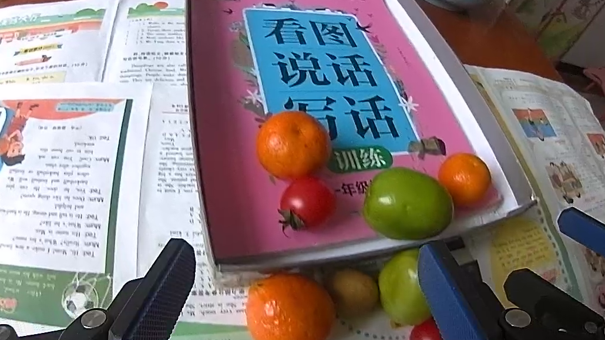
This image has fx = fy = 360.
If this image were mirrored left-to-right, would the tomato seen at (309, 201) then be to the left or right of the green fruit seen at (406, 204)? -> Right.
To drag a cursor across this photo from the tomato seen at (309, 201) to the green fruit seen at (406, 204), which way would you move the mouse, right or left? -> Right.
